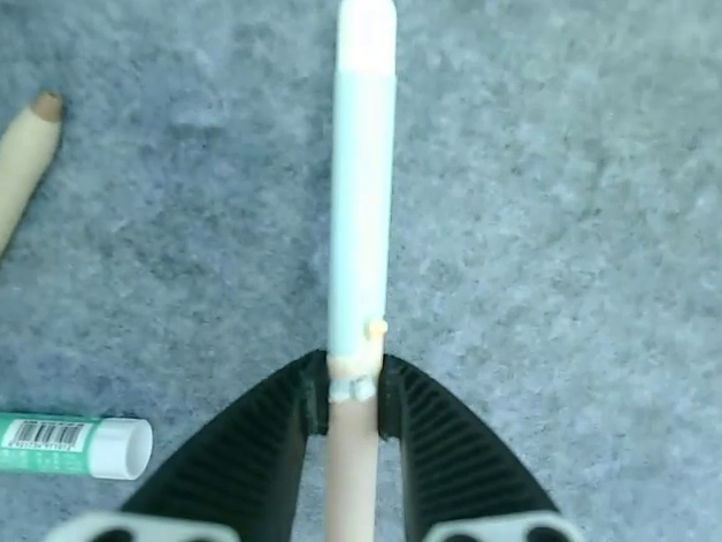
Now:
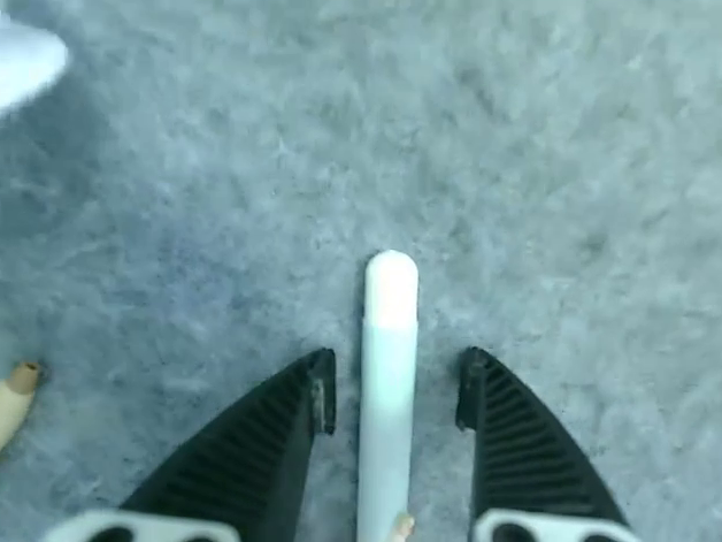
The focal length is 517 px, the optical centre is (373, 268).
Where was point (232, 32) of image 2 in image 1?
out of view
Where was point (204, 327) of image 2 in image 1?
[209, 62]
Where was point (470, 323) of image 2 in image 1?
[475, 67]
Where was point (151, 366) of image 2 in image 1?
[162, 104]
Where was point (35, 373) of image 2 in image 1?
[57, 102]
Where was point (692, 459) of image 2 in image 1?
[692, 224]
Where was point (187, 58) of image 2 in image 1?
out of view
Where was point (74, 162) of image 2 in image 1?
out of view
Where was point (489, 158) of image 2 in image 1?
out of view
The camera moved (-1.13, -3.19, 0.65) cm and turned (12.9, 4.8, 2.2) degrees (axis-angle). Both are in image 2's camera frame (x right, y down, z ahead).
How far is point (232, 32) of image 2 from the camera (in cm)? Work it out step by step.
In image 1: out of view, so can't triangulate
Depth ~ 10.3 cm
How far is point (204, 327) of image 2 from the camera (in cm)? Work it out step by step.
In image 1: (209, 62)
Lens distortion: small
With the camera's turn undone = (209, 62) rotated by (-12.9, -4.8, -2.2) degrees = (166, 191)
Shift in y = 191 - 327 = -136 px
Pixels from centre = 191 - 268 = -77 px
Depth = (focal length * move down - pixels from centre * move ahead) / shift = (517 * (-3.19) - (-77) * 0.65) / (-136) = (-1649.23 - (-50.05)) / (-136) = -1599.18 / (-136) = 11.8 cm
